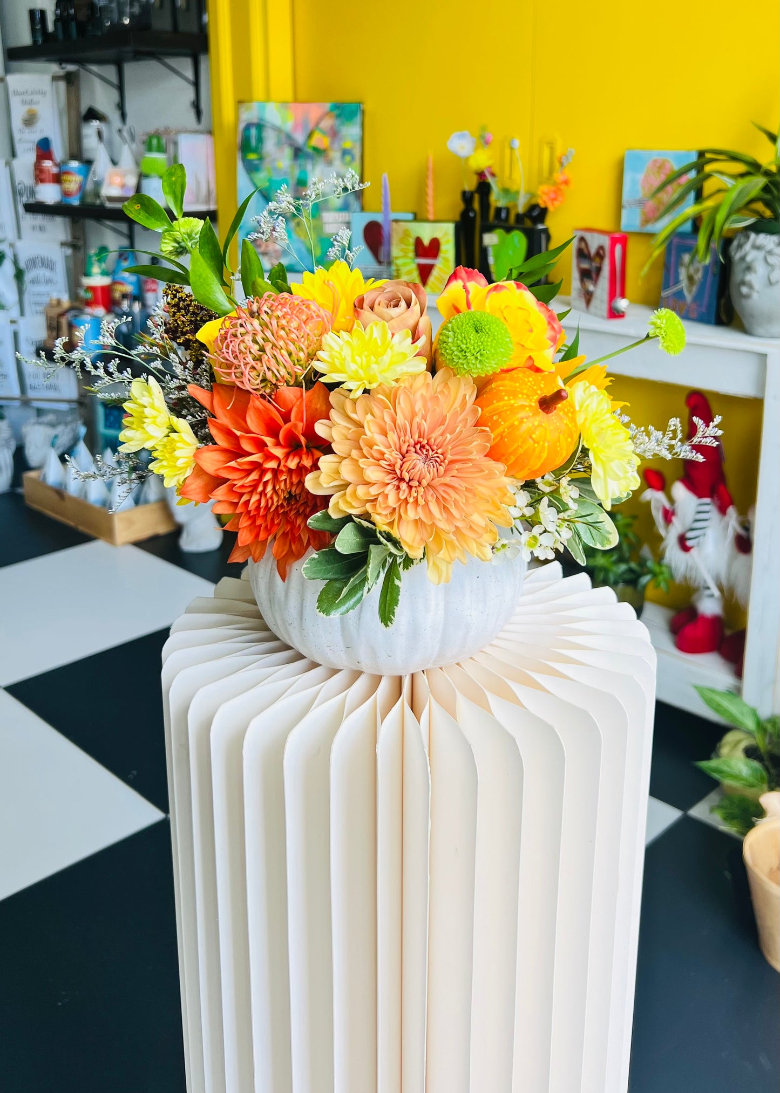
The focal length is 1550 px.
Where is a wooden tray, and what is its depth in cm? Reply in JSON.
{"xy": [97, 515], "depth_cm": 248.3}
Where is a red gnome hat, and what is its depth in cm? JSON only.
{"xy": [710, 456], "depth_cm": 190.9}
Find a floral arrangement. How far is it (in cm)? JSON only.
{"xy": [366, 408], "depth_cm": 109.6}
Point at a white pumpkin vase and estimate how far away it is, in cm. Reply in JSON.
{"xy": [414, 625], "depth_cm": 114.2}
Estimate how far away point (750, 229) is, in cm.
175.9
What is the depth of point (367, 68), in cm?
227.8
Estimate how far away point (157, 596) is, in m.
2.255
